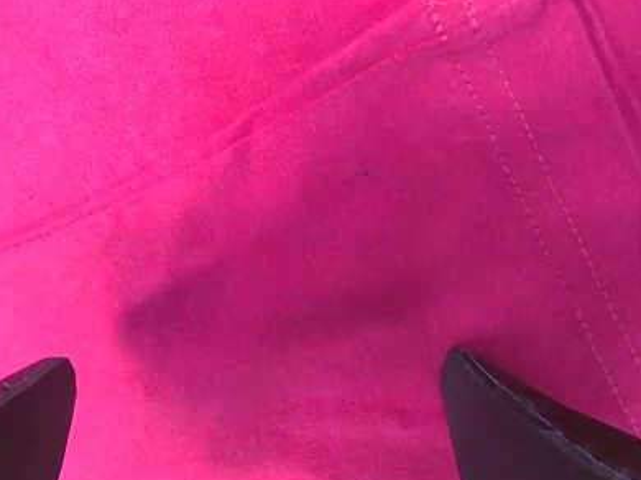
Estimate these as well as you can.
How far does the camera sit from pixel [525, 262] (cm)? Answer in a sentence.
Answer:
Pixel [525, 262] lies at roughly 13.8cm from the camera.
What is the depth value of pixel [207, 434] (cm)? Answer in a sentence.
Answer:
Pixel [207, 434] has a depth from the camera of 16.7cm.
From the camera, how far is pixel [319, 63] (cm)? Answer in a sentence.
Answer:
The scene depth at pixel [319, 63] is 13.4cm.
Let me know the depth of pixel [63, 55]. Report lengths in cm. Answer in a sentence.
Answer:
In camera coordinates, pixel [63, 55] has a depth of 14.5cm.
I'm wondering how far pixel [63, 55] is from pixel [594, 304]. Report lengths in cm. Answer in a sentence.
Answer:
The distance of pixel [594, 304] from pixel [63, 55] is about 12.7cm.
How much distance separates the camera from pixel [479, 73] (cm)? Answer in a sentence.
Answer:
The distance from the camera to pixel [479, 73] is 12.8cm.
